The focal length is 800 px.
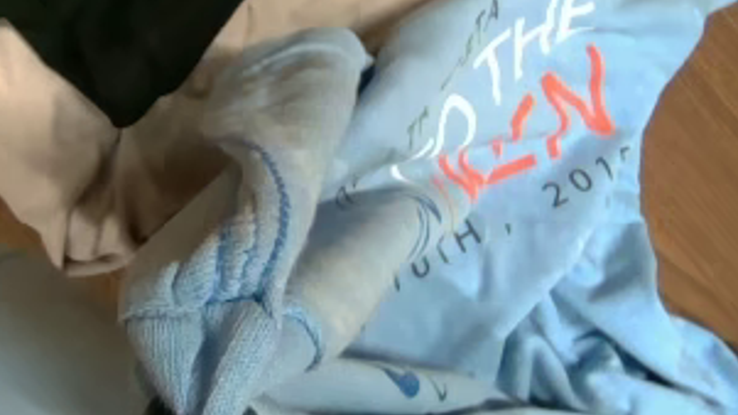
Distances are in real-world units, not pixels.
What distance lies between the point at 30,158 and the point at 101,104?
40mm

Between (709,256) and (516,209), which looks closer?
(516,209)

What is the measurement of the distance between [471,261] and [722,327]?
0.594 feet

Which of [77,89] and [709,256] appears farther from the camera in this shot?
[709,256]

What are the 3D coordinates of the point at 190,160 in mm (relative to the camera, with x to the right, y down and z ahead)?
(-68, -18, 298)

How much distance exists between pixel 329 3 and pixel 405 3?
0.044m

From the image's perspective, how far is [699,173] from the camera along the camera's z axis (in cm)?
51.3

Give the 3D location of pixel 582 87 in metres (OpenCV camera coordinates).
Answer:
(0.109, -0.064, 0.443)

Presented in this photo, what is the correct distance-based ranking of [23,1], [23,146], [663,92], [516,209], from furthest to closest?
[663,92] → [516,209] → [23,146] → [23,1]

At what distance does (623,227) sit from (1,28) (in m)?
0.341

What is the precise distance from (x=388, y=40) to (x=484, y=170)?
9.0cm

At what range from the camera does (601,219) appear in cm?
44.8

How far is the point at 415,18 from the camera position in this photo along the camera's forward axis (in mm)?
368

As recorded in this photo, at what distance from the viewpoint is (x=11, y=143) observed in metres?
0.292

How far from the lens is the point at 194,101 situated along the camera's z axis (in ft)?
0.977

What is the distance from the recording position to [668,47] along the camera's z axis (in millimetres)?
476

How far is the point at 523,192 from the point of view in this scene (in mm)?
428

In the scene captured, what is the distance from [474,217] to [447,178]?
0.095 ft

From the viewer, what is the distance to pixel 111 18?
0.287m

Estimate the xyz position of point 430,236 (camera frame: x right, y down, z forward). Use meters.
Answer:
(0.027, 0.013, 0.389)

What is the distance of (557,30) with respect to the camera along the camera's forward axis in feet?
1.399

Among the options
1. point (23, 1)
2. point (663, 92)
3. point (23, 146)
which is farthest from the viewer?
point (663, 92)
